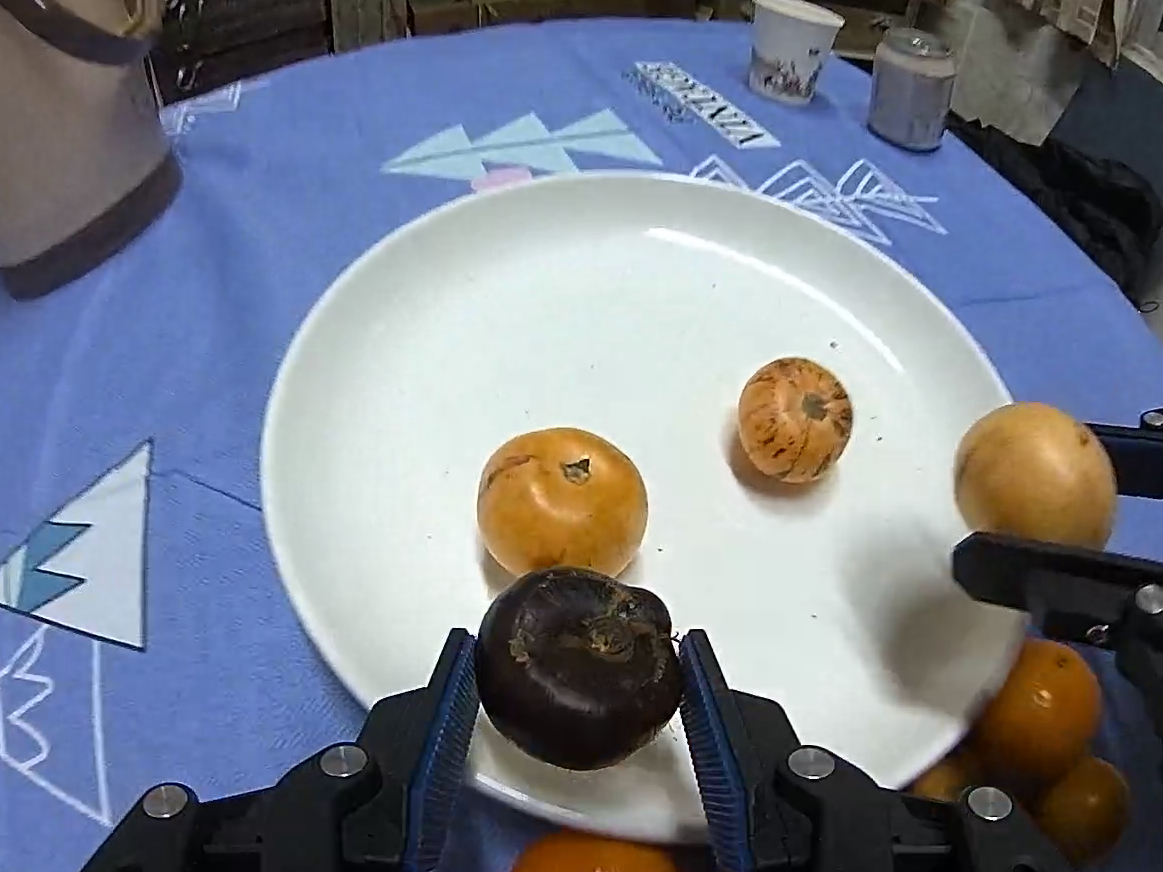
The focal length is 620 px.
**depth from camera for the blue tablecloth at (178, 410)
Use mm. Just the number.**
215

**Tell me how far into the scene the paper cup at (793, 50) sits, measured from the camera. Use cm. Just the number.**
35.8

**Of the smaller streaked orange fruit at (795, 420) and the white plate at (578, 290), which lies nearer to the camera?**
smaller streaked orange fruit

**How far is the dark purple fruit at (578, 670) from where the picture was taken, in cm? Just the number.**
10.5

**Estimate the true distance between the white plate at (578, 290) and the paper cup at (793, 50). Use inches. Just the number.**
12.6

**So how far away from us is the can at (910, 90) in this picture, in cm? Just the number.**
33.3

